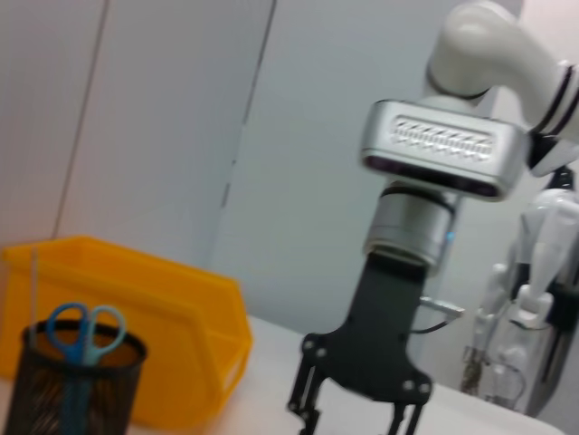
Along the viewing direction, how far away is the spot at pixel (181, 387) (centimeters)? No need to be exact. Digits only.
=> 47
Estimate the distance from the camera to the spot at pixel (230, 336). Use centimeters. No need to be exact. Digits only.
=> 59
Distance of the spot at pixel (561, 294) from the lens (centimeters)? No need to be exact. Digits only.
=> 185
